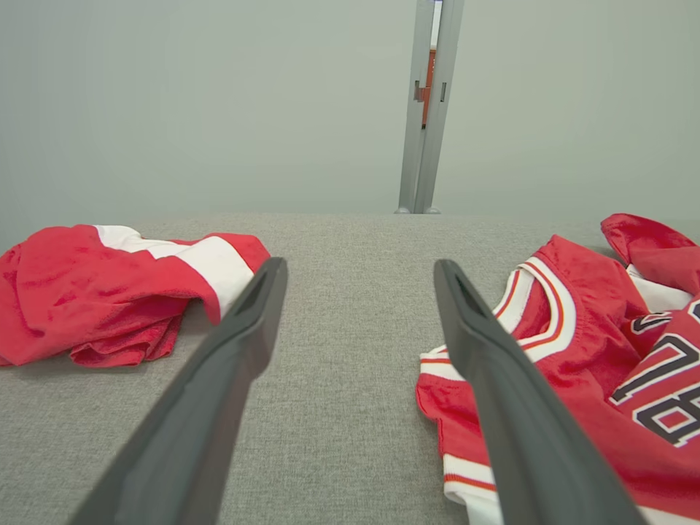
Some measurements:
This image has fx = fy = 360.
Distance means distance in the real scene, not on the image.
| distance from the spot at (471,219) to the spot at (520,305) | 194 mm |
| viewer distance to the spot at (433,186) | 774 mm |
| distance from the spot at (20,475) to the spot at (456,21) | 786 mm |
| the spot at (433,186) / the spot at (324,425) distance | 650 mm |
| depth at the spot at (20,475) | 186 mm |
